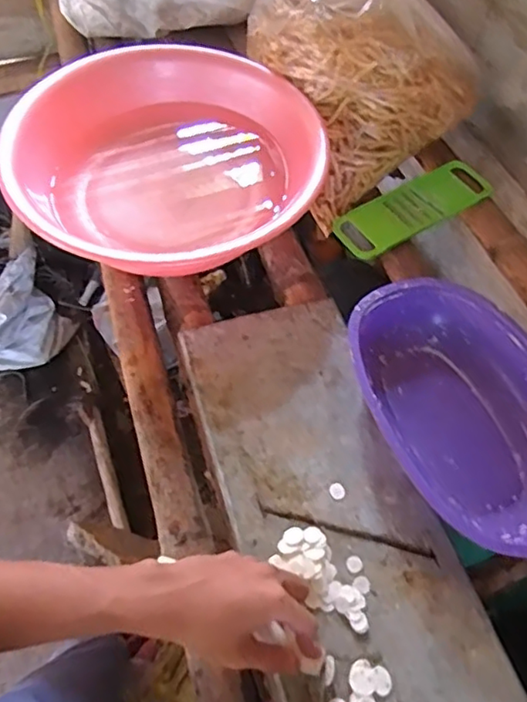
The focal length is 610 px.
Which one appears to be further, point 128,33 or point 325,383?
point 128,33

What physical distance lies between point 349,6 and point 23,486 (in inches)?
51.31

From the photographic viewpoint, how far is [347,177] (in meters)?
0.842

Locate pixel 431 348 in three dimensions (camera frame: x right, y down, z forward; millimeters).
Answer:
(204, -6, 755)

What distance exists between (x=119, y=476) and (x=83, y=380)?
27.5 centimetres

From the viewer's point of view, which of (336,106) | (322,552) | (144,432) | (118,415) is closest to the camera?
(322,552)

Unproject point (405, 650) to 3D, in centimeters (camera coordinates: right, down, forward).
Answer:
(12.3, 25.9, 58.2)

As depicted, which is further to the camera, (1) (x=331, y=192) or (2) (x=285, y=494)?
(1) (x=331, y=192)

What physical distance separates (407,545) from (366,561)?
45 mm

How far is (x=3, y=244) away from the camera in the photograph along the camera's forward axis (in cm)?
161.1

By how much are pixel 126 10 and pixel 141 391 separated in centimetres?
72.0

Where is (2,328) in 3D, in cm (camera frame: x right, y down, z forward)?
(-68.9, -6.3, 157.8)

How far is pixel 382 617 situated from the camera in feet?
1.950

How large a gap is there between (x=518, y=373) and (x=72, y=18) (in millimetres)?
926

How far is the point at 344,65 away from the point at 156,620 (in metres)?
0.693

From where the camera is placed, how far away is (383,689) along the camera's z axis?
1.848ft

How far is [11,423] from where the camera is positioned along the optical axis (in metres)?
1.573

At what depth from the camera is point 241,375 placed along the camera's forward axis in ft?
2.312

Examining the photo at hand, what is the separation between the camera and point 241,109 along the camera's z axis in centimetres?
86.8

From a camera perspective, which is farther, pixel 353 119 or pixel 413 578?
pixel 353 119

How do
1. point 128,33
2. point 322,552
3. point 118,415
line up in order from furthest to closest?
point 118,415 → point 128,33 → point 322,552

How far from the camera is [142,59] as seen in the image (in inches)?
32.92

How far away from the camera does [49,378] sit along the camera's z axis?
5.366ft
